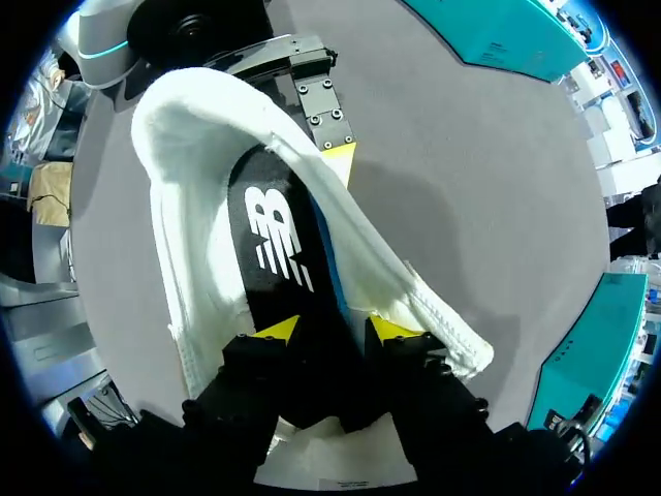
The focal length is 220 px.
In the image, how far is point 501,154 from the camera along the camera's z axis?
0.539 ft

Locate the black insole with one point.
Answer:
(274, 233)

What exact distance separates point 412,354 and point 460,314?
0.118m

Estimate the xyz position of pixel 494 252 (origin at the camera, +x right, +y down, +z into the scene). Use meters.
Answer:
(0.144, 0.013, 0.160)

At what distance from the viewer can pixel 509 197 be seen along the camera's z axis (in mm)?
163

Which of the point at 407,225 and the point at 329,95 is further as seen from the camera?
the point at 407,225

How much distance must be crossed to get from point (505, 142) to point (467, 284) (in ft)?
0.522

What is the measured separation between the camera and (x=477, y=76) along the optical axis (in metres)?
0.168

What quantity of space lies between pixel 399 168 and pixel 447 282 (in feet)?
0.324

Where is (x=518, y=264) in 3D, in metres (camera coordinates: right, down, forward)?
(0.183, 0.026, 0.161)

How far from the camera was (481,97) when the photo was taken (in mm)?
166

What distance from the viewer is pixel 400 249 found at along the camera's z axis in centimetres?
15.8

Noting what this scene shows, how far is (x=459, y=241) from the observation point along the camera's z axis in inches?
6.28

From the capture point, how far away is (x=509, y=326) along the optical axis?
0.159 m

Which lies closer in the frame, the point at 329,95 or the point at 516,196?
the point at 329,95

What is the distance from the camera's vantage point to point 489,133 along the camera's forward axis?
16.5 centimetres

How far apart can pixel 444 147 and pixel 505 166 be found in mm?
78

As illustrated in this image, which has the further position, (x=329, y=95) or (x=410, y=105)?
(x=410, y=105)
